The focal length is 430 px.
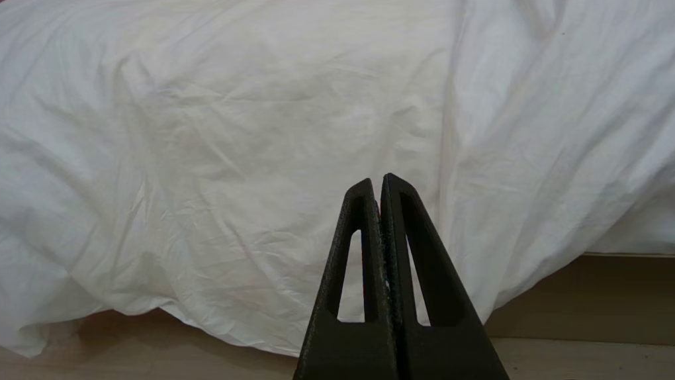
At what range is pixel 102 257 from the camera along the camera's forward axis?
0.58 metres

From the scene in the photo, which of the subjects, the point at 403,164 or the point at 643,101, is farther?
the point at 403,164

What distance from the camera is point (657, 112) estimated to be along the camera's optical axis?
0.40 m

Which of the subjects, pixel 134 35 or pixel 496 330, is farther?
pixel 496 330

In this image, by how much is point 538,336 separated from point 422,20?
60.9cm

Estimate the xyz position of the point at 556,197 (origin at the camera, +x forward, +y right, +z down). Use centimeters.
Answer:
(42.2, 21.8, 0.8)

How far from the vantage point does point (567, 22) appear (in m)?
0.42

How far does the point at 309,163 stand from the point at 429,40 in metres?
0.19

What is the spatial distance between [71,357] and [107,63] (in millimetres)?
657

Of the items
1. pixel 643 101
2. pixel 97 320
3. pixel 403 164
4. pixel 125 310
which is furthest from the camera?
pixel 97 320

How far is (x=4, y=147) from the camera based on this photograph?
21.36 inches

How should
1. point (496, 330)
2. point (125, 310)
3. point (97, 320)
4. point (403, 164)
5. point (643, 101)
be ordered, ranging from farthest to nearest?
point (97, 320)
point (496, 330)
point (125, 310)
point (403, 164)
point (643, 101)

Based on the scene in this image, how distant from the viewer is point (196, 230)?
57.0 cm

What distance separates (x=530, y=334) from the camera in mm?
779

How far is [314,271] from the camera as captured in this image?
1.756 ft

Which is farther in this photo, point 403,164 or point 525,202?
point 403,164

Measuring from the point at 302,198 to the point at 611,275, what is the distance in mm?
493

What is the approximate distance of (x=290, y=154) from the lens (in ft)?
1.70

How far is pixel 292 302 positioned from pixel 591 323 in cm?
53.7

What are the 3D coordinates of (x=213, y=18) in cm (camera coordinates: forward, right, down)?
(56.6, -15.9, -22.1)

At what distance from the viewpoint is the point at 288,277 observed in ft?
1.81

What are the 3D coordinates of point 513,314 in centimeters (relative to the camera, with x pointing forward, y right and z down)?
(75.0, 31.3, 22.0)

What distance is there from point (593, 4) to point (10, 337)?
0.88m
